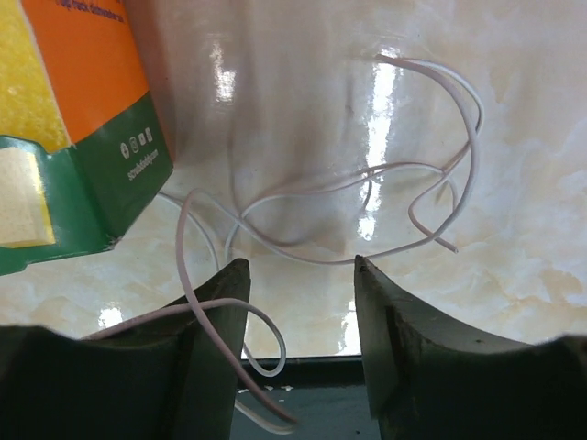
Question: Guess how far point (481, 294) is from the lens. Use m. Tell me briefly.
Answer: 0.182 meters.

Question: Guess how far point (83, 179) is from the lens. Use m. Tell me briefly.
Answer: 0.075 meters.

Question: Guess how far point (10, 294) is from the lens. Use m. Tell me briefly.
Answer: 0.157 meters.

